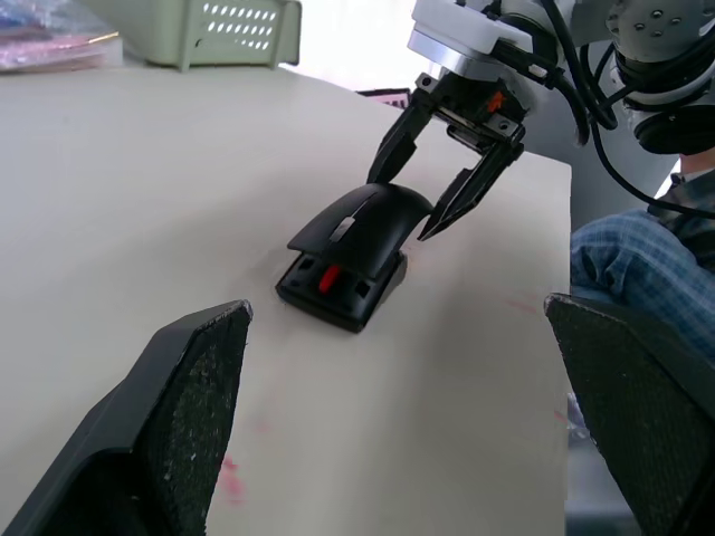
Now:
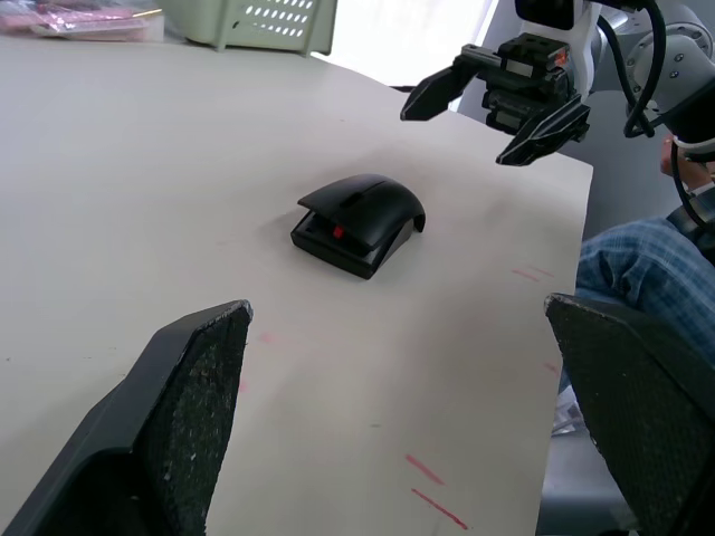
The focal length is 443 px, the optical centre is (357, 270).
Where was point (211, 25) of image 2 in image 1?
[173, 44]
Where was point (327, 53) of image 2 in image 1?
[296, 63]
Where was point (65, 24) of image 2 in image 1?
[15, 57]
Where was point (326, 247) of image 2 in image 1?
[315, 302]
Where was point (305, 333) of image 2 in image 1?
[302, 410]
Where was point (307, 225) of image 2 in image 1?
[294, 275]
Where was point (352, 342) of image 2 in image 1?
[352, 413]
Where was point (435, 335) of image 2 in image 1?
[436, 391]
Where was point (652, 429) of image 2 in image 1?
on the gripper
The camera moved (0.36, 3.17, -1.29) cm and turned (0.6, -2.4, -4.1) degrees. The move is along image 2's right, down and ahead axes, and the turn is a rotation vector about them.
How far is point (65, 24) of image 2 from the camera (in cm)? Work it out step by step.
Same point in image 1: (15, 57)
Lens distortion: small
Without the rotation = (15, 57) rotated by (-0.6, 2.4, 4.1) degrees = (60, 47)
Disparity in y = 47 - 24 = 23 px
Pixels from centre = 47 - 270 = -223 px
Depth = (focal length * move down - pixels from centre * move ahead) / disparity = (443 * 3.17 - (-223) * (-1.29)) / 23 = (1404.31 - 287.67) / 23 = 1116.64 / 23 = 48.5 cm
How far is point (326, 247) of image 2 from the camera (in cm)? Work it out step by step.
Same point in image 1: (315, 302)
Lens distortion: small
Without the rotation = (315, 302) rotated by (-0.6, 2.4, 4.1) degrees = (331, 304)
Disparity in y = 304 - 247 = 57 px
Pixels from centre = 304 - 270 = 34 px
Depth = (focal length * move down - pixels from centre * move ahead) / disparity = (443 * 3.17 - 34 * (-1.29)) / 57 = (1404.31 - (-43.86)) / 57 = 1448.17 / 57 = 25.4 cm
